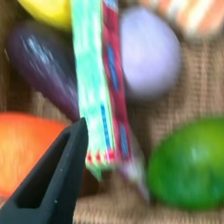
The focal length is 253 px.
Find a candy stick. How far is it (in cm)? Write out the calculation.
Location: (96, 85)
Edge pixels: (78, 90), (124, 86)
Apparent size = sqrt((124 - 78)^2 + (90 - 86)^2) = 46 px
Real size ≈ 3.2 cm
Depth = focal length * real size / apparent size = 253 * 3.2 / 46 = 17.6 cm
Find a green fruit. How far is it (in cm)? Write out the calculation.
Location: (197, 162)
Edge pixels: (191, 121), (198, 210)
Apparent size = sqrt((198 - 191)^2 + (210 - 121)^2) = 89 px
Real size ≈ 6.2 cm
Depth = focal length * real size / apparent size = 253 * 6.2 / 89 = 17.6 cm
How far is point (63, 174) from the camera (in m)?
0.087
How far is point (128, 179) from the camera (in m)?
0.189
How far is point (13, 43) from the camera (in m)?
0.188
